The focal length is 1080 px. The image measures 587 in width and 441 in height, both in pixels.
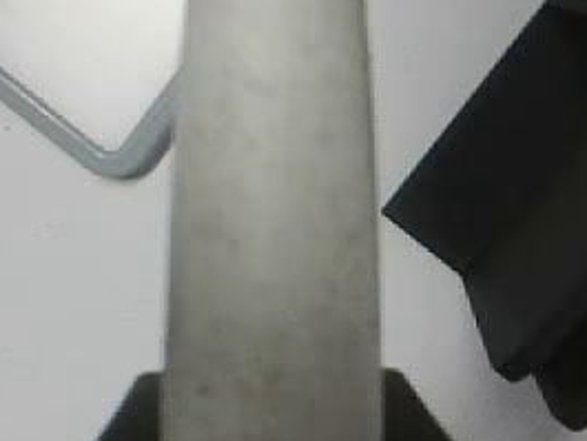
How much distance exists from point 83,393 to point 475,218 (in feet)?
0.432

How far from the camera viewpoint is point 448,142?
0.312m

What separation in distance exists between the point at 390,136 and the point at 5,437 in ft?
0.501

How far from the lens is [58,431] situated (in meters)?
0.339

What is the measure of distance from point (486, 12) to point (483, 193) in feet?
0.168

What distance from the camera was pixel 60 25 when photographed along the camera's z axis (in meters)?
0.317

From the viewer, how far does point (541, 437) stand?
322mm

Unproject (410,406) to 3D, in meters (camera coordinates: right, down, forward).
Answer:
(0.012, 0.019, 0.108)

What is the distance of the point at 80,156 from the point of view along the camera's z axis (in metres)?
0.321

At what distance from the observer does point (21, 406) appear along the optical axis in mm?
339

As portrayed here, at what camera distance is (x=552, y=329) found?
0.192 metres

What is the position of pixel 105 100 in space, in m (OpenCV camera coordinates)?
(-0.055, -0.035, 0.319)

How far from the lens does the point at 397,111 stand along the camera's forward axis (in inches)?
12.41

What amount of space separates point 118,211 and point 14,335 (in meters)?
0.052

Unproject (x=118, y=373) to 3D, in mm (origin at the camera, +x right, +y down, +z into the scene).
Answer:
(-54, 47, 334)

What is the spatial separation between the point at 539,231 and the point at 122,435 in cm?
17.6

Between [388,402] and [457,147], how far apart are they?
0.211m

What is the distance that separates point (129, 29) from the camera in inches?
12.42
